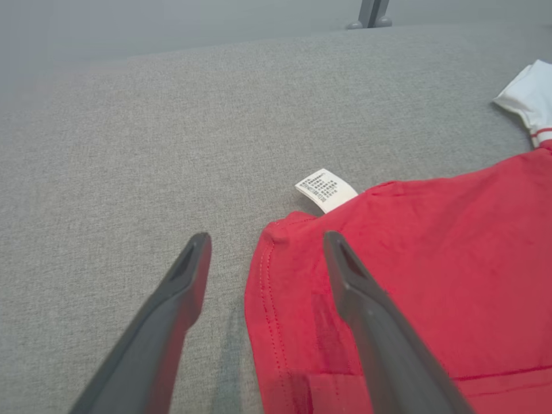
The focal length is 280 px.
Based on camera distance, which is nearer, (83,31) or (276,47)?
(276,47)

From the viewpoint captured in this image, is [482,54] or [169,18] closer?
[482,54]

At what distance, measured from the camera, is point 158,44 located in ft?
1.793

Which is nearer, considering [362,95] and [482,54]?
[362,95]

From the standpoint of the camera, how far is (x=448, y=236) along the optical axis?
0.176m

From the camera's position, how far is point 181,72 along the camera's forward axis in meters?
0.301

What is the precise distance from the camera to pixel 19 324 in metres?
0.168

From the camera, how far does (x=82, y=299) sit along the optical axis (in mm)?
174

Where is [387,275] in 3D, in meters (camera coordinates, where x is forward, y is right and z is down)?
(0.163, 0.063, 0.039)

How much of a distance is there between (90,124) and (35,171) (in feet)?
0.202

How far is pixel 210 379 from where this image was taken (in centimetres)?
15.2

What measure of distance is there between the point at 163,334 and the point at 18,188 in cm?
24.3

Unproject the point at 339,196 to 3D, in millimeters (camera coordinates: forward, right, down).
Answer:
(178, 40, -6)

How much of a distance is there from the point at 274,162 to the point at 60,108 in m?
0.234

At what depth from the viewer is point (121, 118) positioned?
261 millimetres

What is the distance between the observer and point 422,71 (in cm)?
28.4

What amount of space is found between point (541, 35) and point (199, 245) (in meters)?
0.506

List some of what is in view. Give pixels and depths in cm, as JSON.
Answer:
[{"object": "red cloth", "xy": [452, 246], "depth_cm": 17.5}]
